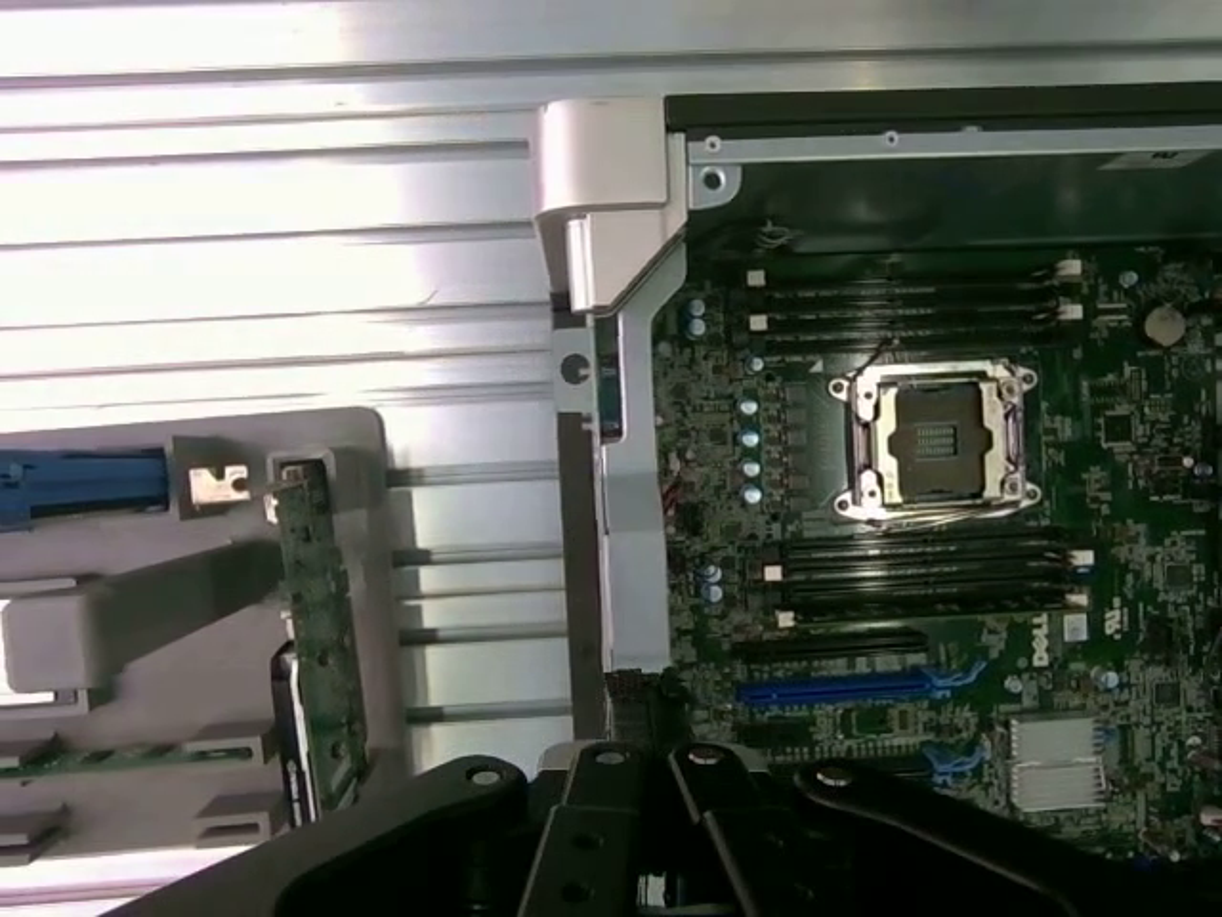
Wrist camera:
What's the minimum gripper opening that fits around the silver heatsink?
approx. 2 inches
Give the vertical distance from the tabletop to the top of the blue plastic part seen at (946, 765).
approx. 1 inch
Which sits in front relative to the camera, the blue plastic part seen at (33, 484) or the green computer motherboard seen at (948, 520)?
the blue plastic part
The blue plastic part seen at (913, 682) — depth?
approx. 14 inches
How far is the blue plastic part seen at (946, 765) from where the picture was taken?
approx. 14 inches
